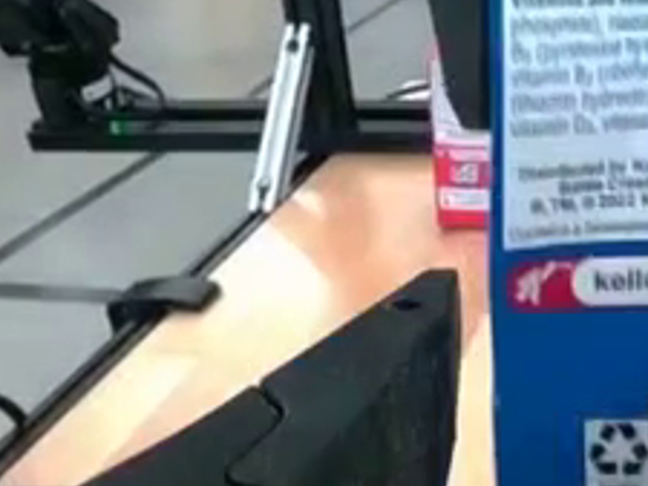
the spot at pixel [338, 470] camera range: 67 mm.
distance from camera to the spot at pixel [612, 194]: 93 mm.
depth order the spot at pixel [482, 24] vs the spot at pixel [266, 303] - farther: The spot at pixel [266, 303].
camera range to the spot at pixel [606, 271]: 94 mm.
Euclidean the spot at pixel [266, 303]–the spot at pixel [393, 280]: 73 mm.
camera-to-spot at pixel [381, 283] distance: 566 mm.
distance from camera to the spot at pixel [393, 280]: 567 mm.
